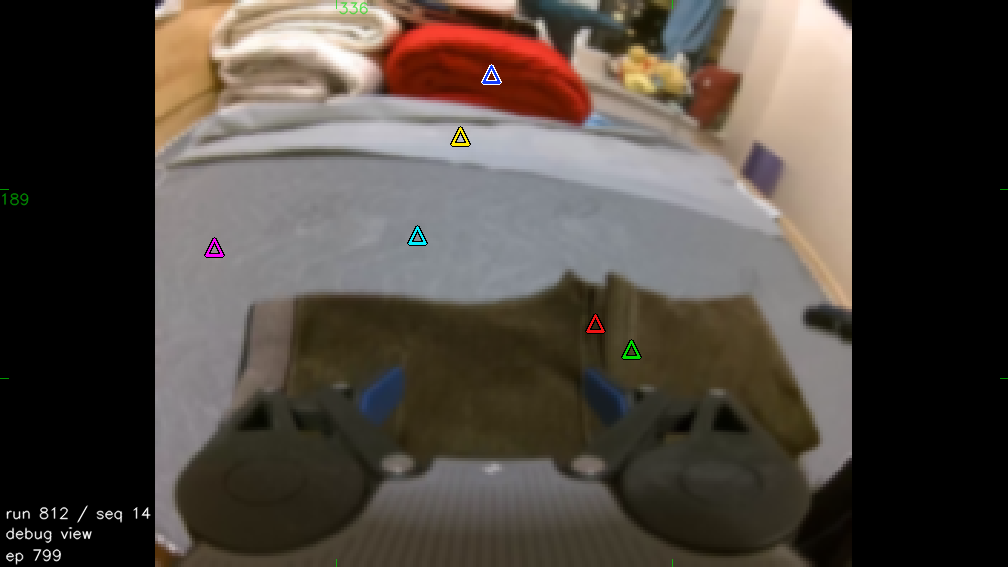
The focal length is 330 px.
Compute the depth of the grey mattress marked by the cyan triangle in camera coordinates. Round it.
43cm.
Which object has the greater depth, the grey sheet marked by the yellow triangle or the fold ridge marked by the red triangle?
The grey sheet.
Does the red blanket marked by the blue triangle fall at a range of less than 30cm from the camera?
No.
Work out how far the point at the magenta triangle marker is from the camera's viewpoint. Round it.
34cm.
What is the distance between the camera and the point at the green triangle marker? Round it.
29cm.
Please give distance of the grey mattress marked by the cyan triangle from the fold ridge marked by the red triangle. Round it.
26cm.
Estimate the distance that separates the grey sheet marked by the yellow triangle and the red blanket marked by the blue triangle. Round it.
26cm.
